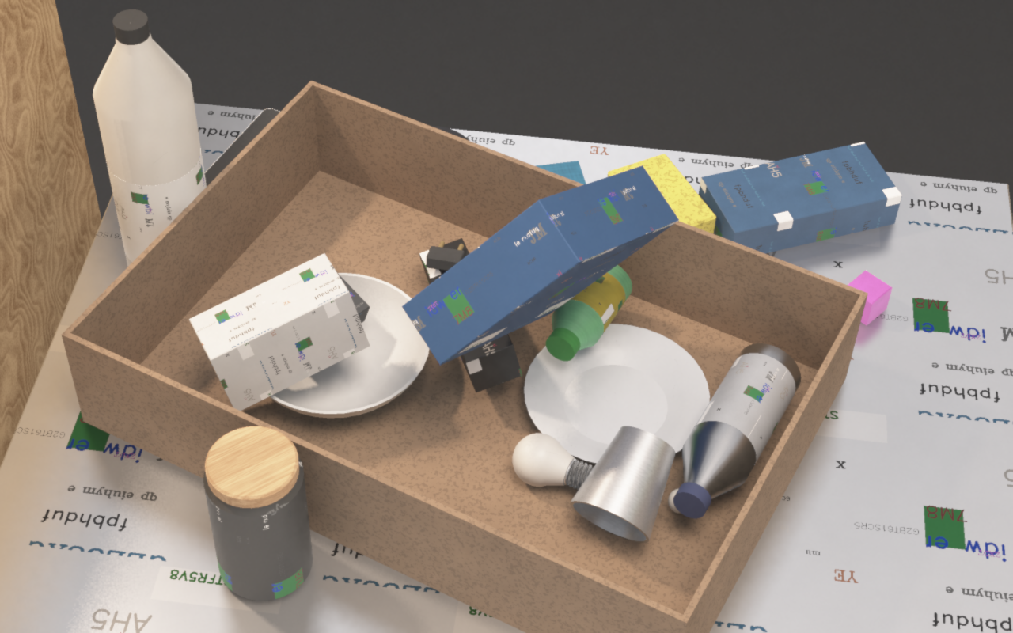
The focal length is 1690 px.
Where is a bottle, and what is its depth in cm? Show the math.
Pixel: (147, 134)
Edges: (103, 142), (196, 124)
Span in pixels = √((196 - 103)² + (142 - 124)²) = 95 px
True span ≈ 8.5 cm
Depth = focal length · true span / span in pixels = 1690 · 8.5 / 95 = 151.2 cm
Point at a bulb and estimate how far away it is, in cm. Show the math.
Pixel: (548, 463)
Edges: (517, 444), (579, 487)
Span in pixels = √((579 - 517)² + (487 - 444)²) = 75 px
True span ≈ 6.7 cm
Depth = focal length · true span / span in pixels = 1690 · 6.7 / 75 = 151.0 cm
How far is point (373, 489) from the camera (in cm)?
139.3
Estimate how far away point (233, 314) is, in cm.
149.6
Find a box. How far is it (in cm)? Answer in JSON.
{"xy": [539, 262], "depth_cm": 135.2}
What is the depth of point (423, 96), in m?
3.166
